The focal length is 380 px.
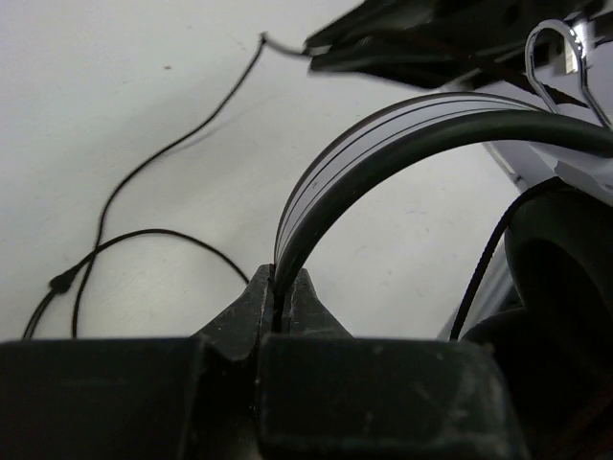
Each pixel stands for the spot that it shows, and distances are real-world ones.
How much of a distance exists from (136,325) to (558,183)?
1.156ft

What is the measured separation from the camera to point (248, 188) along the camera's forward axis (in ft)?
1.475

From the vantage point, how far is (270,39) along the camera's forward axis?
1.744 ft

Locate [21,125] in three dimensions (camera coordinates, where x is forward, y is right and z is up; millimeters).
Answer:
(370, -276, 108)

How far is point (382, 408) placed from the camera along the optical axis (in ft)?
0.101

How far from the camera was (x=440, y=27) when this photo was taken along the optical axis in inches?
6.91

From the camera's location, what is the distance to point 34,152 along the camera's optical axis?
367 mm

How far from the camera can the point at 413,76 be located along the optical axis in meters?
0.207

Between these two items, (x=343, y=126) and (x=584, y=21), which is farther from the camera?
(x=343, y=126)

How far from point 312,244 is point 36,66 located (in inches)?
17.22

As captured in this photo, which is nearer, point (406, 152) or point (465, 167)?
point (406, 152)

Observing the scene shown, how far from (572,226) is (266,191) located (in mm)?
356

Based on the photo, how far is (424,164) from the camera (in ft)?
1.912

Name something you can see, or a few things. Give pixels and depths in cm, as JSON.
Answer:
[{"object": "headband", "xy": [383, 135], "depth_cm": 11.0}, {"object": "bench", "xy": [115, 76], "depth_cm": 42.4}]

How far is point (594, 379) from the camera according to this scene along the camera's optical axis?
155 mm

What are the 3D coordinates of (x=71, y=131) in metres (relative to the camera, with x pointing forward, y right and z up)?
(0.387, -0.237, 0.106)

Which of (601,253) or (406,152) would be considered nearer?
(406,152)

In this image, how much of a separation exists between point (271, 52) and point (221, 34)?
0.233ft
